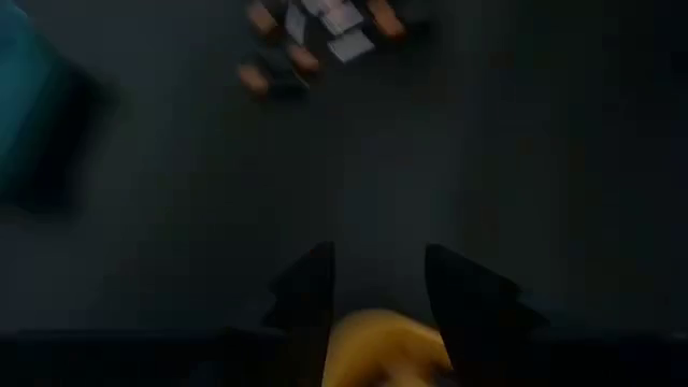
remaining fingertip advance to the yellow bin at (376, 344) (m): 0.057
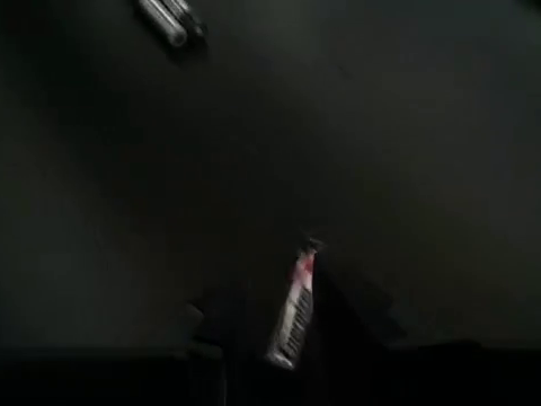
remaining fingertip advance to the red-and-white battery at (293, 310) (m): 0.009
